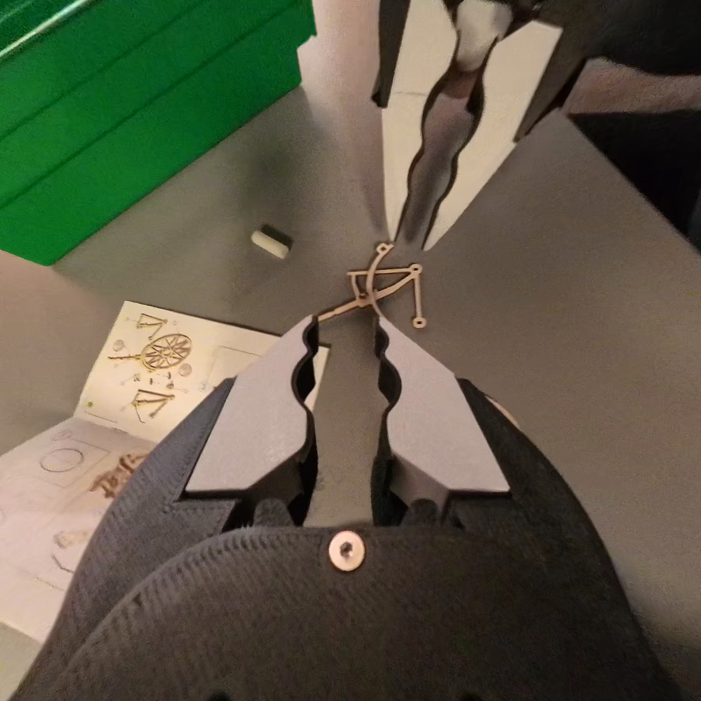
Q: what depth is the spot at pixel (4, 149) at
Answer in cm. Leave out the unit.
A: 17.2
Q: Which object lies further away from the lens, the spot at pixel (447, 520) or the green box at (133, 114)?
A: green box at (133, 114)
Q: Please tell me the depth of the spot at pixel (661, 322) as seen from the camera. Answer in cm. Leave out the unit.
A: 17.2
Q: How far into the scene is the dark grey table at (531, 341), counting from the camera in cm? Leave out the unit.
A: 17.9
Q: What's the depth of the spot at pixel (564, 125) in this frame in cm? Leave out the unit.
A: 21.3
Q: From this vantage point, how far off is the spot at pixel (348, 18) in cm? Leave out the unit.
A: 26.9
